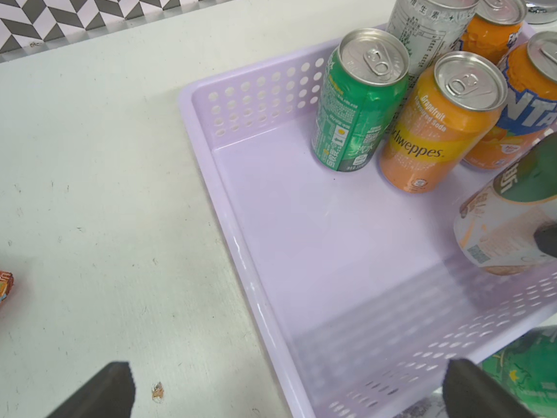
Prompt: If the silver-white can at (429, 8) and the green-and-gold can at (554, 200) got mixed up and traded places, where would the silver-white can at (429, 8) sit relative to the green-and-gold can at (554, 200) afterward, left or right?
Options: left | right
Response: right

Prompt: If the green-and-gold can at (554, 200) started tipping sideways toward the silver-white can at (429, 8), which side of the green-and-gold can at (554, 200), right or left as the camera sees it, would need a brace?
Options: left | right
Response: left

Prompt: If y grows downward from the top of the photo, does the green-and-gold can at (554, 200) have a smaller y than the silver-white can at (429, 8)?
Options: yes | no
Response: no

